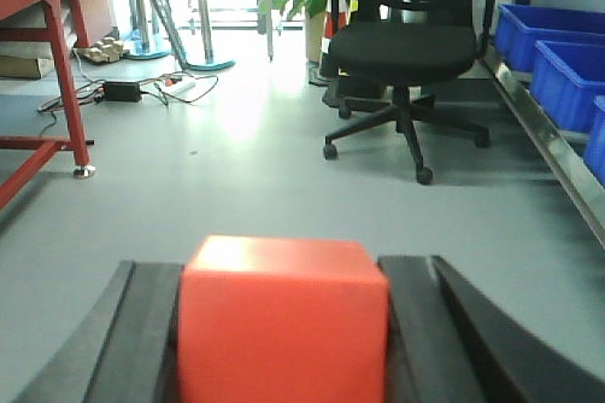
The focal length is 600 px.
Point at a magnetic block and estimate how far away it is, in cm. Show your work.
Pixel: (282, 319)
Edge pixels: (178, 340), (385, 340)
Apparent size = 385 - 178 = 207 px
Physical size ≈ 3.0 cm
Distance from the camera = focal length · physical size / apparent size = 600 · 3.0 / 207 = 8.7 cm
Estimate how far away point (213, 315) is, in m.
0.09
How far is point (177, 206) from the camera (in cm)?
201.9
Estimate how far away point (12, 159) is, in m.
2.40
